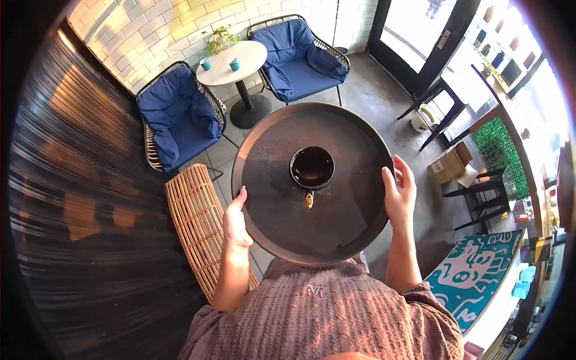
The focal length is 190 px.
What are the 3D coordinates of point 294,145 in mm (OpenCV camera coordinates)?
(8, -88, 394)

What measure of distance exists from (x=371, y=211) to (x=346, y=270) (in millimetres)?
137

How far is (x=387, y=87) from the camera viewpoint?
1676 mm

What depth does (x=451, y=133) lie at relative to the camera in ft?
5.742

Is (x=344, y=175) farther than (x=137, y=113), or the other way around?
(x=137, y=113)

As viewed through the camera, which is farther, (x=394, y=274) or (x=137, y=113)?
(x=137, y=113)

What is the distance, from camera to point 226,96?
5.776 feet

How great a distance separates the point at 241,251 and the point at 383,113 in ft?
6.358

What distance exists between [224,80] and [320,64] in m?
0.796

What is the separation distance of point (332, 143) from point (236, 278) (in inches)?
13.89

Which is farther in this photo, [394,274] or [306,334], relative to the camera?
[394,274]

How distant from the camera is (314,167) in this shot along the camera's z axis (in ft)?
1.195

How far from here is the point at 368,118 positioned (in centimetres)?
168.5

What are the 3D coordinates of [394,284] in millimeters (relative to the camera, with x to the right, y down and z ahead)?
(234, 223, 324)

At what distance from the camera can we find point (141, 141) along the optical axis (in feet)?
3.674

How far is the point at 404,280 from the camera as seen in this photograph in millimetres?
298

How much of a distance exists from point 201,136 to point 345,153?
3.842ft

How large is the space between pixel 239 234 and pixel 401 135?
188.9 centimetres

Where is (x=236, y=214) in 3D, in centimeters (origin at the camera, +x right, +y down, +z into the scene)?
(-10.5, 5.7, 34.8)

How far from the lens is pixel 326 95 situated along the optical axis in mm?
1617

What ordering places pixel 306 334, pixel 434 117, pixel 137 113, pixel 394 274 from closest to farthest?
pixel 306 334 → pixel 394 274 → pixel 137 113 → pixel 434 117

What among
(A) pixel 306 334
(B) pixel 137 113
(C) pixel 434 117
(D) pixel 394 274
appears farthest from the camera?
(C) pixel 434 117

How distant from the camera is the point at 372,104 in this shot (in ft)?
5.527
